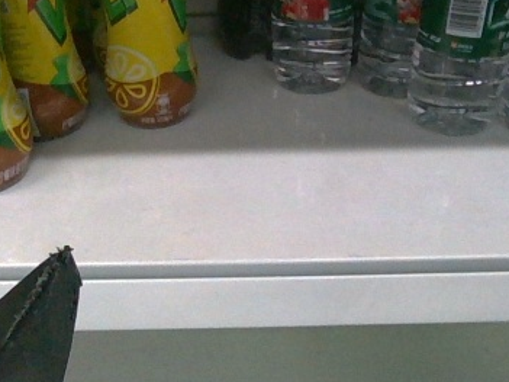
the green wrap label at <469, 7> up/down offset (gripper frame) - Down by 1.6 inches.
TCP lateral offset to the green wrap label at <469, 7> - Right by 4.9 inches.
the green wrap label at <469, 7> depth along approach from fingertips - 11.2 inches.
